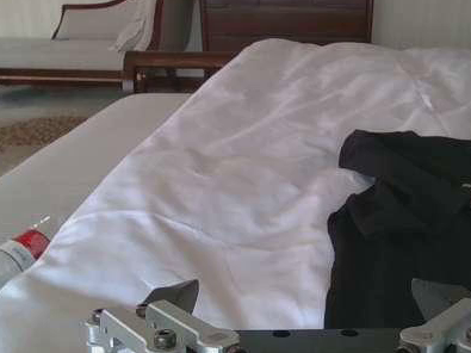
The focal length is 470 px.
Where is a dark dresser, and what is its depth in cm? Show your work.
Location: (320, 7)
Endpoints: (200, 10), (371, 10)
Size in pixels = 371 − 200 = 171 px
Actual size ≈ 112.7 cm
Distance from the camera = focal length × actual size ÷ size in pixels = 470 × 112.7 ÷ 171 = 309.8 cm
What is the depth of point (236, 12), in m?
3.116
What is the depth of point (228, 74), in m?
1.108
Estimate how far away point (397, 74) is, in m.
1.169
